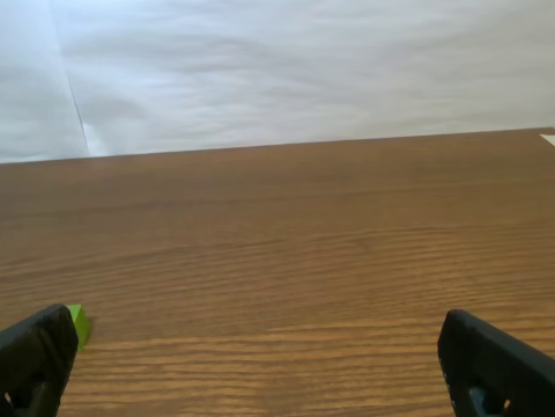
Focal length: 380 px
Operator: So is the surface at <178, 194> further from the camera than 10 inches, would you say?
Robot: Yes
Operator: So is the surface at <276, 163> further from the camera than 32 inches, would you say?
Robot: No
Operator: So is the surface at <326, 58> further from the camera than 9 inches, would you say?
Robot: Yes
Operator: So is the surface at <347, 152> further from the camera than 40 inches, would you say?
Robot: No
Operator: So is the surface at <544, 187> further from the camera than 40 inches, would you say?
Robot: No
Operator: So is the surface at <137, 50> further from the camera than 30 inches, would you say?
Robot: No
